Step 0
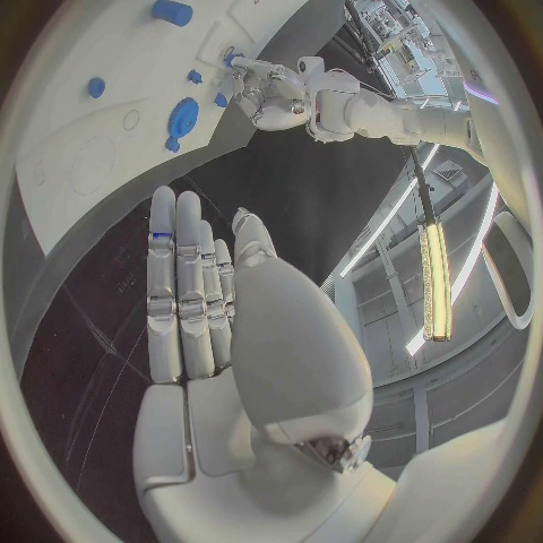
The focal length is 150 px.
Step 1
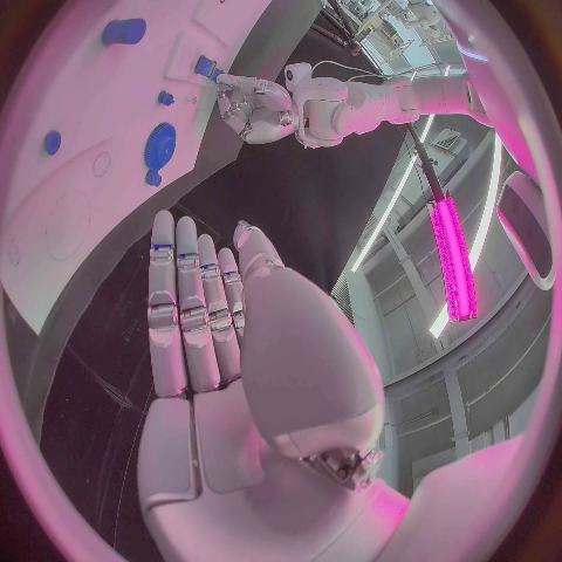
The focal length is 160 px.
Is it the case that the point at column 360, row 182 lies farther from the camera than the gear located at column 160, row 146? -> Yes
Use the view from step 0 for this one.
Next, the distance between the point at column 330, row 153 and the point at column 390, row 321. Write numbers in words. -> Eight feet
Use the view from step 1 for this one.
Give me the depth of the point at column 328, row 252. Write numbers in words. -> Four feet
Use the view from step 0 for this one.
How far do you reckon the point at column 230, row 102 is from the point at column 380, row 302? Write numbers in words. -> Ten feet
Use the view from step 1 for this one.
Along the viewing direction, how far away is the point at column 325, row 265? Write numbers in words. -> Four feet
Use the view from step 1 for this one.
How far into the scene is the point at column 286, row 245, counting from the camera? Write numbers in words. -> Four feet
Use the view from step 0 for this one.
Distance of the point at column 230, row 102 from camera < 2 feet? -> Yes
